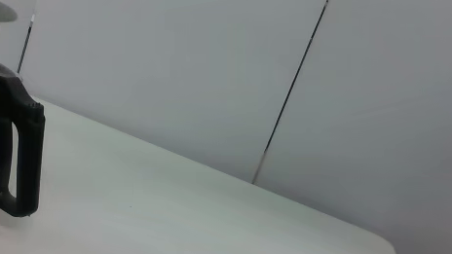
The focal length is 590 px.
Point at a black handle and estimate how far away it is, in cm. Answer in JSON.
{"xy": [12, 105], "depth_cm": 44.6}
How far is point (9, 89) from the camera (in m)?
0.45
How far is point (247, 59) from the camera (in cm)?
81.7
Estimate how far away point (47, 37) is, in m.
0.86
